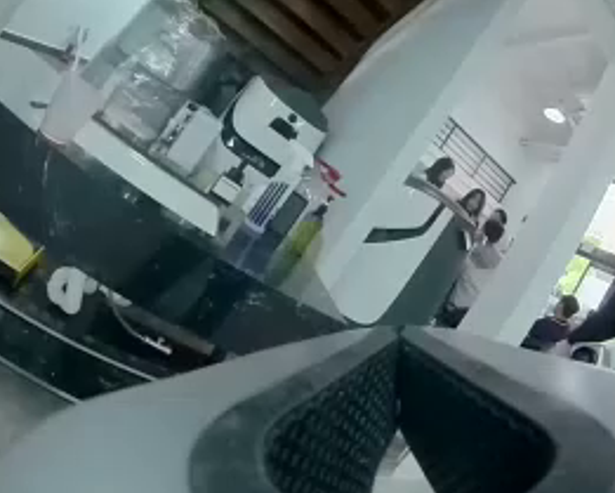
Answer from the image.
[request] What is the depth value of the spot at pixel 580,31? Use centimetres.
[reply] 217.7 cm.
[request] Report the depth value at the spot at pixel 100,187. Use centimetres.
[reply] 52.6 cm.
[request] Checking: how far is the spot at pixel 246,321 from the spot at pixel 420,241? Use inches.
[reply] 52.0 in.
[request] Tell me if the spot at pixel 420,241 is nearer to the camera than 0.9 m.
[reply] No.
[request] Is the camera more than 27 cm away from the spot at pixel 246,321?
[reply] Yes.
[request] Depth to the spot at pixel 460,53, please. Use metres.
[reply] 1.305 m.
